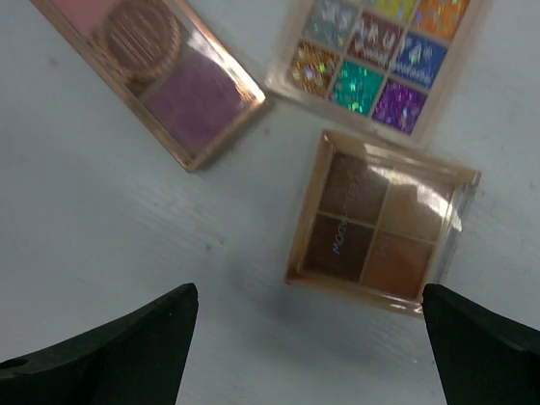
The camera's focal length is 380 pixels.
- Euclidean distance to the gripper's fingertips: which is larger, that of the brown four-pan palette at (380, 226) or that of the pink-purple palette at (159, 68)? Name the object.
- The pink-purple palette
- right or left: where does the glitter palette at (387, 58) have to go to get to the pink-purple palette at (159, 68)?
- Left
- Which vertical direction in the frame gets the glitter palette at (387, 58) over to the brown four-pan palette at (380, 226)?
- Down
